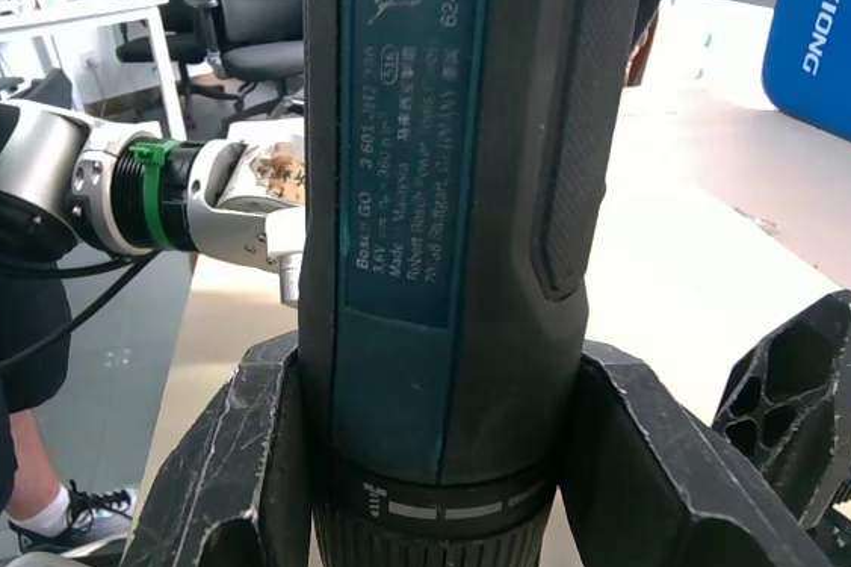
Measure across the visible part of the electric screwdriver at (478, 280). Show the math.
Actual size ≈ 3.3 cm
Edges: (301, 278), (582, 282)
Size in the image = √((582 - 301)² + (282 - 278)²) = 281 px
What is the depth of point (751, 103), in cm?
65.8
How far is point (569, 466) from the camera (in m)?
0.08
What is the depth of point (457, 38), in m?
0.06
